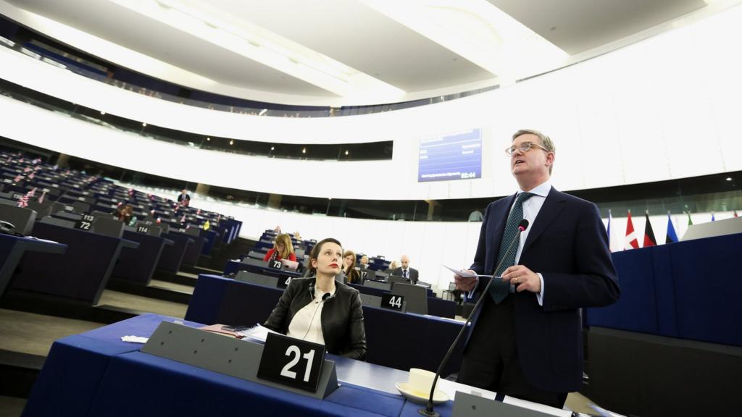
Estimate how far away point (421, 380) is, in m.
0.861
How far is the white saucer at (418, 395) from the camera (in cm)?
82.1
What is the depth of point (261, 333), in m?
1.080
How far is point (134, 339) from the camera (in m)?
0.879
